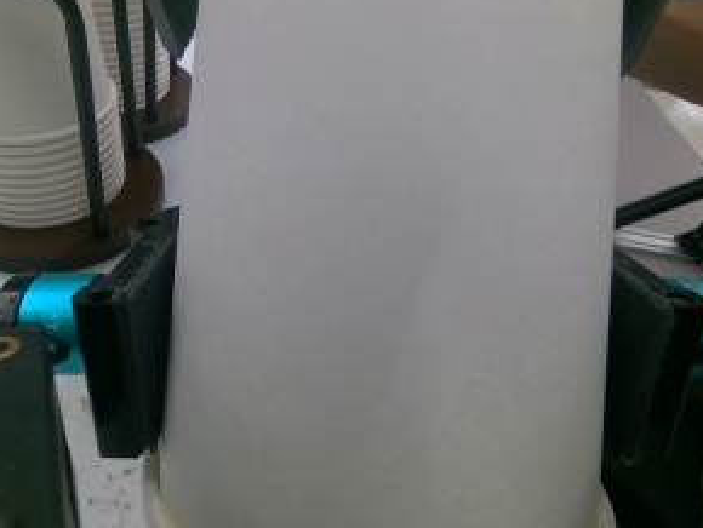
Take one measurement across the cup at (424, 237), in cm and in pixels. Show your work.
Actual size ≈ 6.1 cm
Edge pixels: (181, 226), (610, 247)
Apparent size = √((610 − 181)² + (247 − 226)²) = 430 px
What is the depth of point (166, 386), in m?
0.09
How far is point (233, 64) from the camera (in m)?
0.07
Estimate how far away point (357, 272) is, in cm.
6.4
